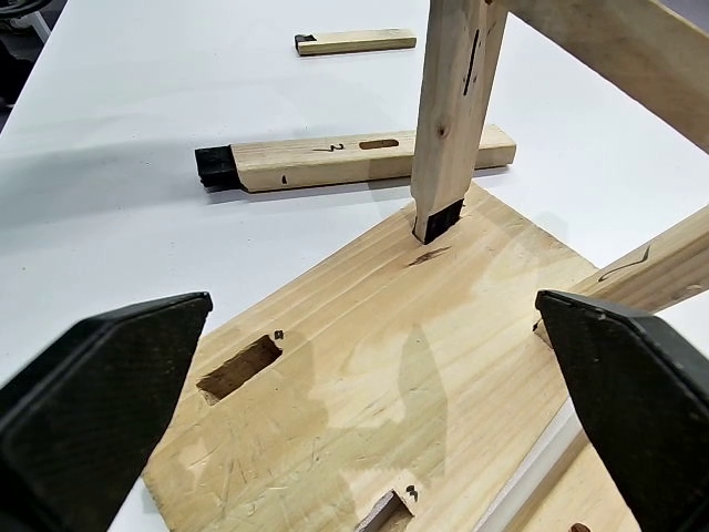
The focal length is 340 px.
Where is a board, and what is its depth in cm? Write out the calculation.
Pixel: (443, 354)
Edges: (252, 307), (504, 484)
Size in pixels = sqrt((504 - 252)^2 + (484 - 307)^2) = 308 px
True size ≈ 14.4 cm
Distance from the camera = focal length * true size / size in pixels = 340 * 14.4 / 308 = 15.9 cm
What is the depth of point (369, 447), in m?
0.142
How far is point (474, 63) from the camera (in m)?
0.146
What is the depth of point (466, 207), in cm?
22.8
